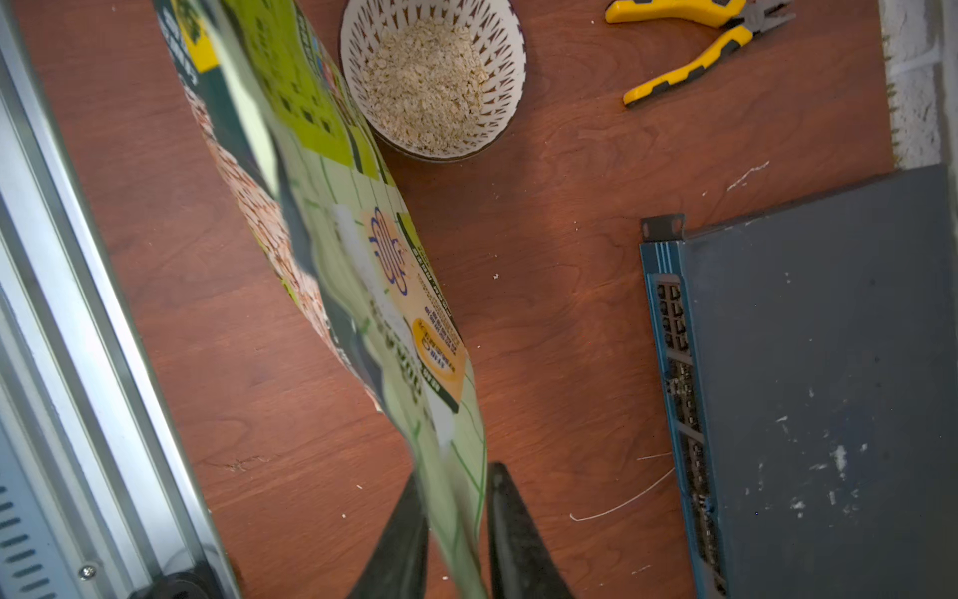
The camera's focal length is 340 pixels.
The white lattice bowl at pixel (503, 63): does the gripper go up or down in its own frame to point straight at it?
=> The gripper should go up.
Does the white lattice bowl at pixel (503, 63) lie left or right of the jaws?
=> Looks like right.
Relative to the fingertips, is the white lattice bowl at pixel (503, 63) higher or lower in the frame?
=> In the frame, the white lattice bowl at pixel (503, 63) appears higher than the fingertips.
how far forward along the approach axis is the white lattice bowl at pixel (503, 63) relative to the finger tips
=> 0.209 m ahead.
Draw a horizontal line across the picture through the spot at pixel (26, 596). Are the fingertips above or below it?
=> In the picture, the fingertips are above the spot at pixel (26, 596).
